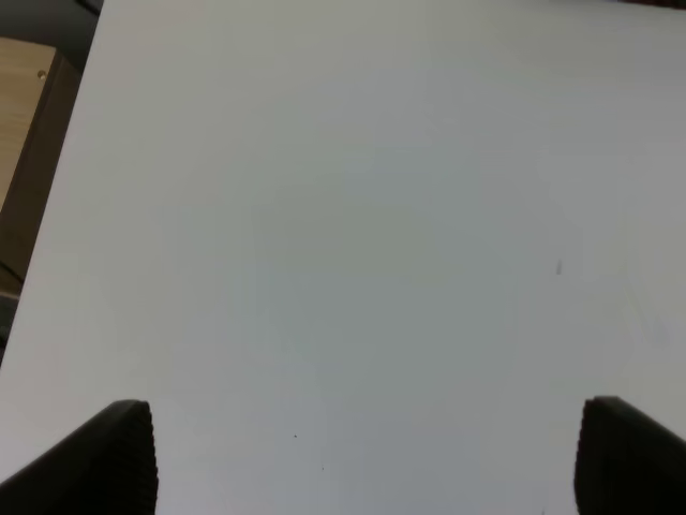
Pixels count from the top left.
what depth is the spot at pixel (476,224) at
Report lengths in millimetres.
423 millimetres.

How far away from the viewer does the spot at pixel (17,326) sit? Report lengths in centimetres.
45.2 centimetres.

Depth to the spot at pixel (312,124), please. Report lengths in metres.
0.450 metres.

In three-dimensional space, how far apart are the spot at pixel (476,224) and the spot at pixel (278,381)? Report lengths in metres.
0.163 metres.

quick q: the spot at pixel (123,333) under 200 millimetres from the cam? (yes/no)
No.

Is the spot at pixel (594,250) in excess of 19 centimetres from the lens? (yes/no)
Yes.

